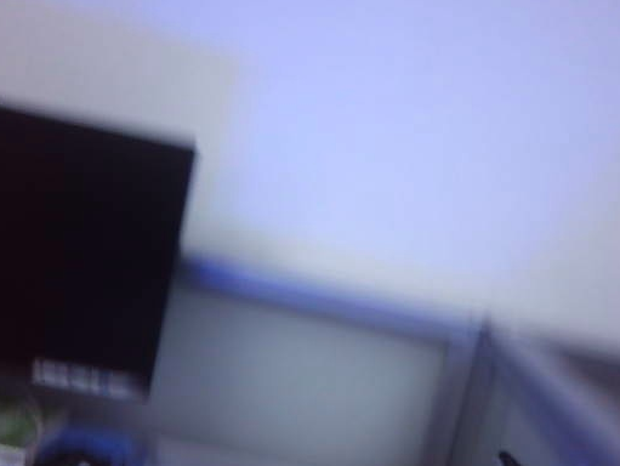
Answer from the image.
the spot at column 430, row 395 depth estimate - 74 cm.
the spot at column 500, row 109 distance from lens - 75 cm.
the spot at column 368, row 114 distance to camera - 76 cm.
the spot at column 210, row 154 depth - 78 cm.
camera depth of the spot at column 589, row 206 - 75 cm.
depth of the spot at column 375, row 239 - 78 cm.
